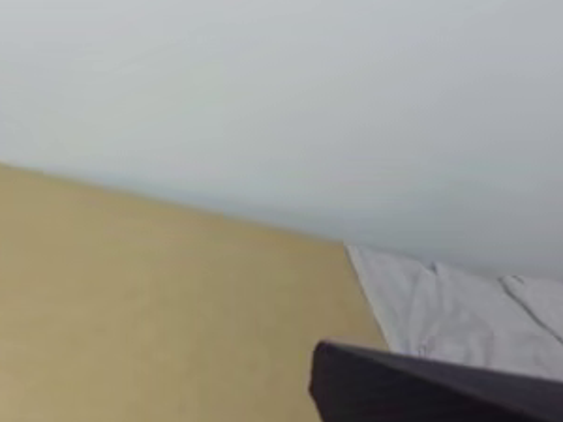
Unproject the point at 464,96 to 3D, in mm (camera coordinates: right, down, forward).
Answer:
(185, -110, 621)

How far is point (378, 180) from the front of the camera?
26.49 inches

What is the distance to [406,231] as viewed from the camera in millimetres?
712

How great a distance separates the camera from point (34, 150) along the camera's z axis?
2.099 ft

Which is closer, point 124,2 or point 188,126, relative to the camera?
point 124,2

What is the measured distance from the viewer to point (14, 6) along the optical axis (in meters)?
0.551

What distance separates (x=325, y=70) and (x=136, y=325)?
0.949ft

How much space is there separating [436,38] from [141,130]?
11.89 inches

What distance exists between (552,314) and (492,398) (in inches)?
25.85

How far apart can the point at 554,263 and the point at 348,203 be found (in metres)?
0.284

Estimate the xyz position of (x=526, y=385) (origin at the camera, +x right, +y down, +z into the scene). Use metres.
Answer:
(0.031, 0.021, 0.073)

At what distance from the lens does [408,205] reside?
693mm

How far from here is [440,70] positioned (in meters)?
0.605

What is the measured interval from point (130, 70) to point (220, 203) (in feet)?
0.566

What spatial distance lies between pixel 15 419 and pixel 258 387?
0.189m

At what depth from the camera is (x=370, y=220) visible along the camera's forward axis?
70.0 centimetres

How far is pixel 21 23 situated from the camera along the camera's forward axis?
1.842 ft

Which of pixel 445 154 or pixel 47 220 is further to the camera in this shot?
pixel 445 154

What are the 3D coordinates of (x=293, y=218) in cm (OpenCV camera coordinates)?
(1.3, 0.8, 69.6)

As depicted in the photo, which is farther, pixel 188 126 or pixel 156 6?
pixel 188 126

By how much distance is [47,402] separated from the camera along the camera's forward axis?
43.3cm
